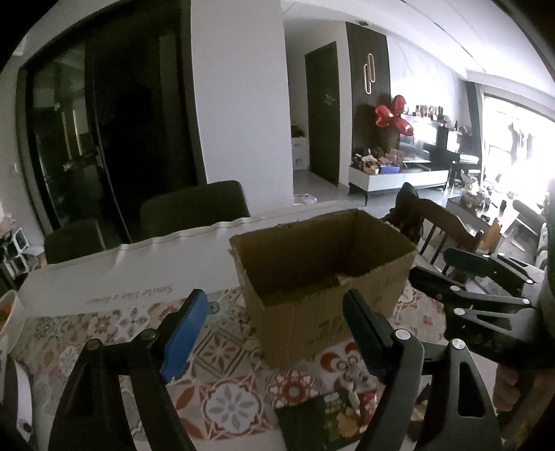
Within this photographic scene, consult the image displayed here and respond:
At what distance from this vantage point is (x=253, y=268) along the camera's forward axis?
1.122 ft

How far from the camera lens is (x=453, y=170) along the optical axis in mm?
2578

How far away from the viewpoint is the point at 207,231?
0.625 m

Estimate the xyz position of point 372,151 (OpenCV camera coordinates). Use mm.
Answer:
(1241, -1072, 2358)

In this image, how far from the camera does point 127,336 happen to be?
31.2 centimetres

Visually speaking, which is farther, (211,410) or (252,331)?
(252,331)

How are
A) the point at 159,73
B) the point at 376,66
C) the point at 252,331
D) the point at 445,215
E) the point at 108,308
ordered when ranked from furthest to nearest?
the point at 376,66 → the point at 159,73 → the point at 445,215 → the point at 108,308 → the point at 252,331

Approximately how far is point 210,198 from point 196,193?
4.9 cm

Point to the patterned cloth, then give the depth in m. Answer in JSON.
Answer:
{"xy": [104, 333], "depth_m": 0.307}

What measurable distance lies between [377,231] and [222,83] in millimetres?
1245

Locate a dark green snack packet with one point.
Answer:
[319, 419]

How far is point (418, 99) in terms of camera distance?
2.155 metres

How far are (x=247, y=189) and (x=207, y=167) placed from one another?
325 millimetres

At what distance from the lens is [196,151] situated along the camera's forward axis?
1197 mm

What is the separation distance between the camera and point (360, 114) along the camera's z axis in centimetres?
213.6

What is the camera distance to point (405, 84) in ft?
6.563

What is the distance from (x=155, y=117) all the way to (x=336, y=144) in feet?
7.562

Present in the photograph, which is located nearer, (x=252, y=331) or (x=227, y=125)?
(x=252, y=331)

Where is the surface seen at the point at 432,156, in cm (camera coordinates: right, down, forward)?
(270.3, -135.1, 273.4)
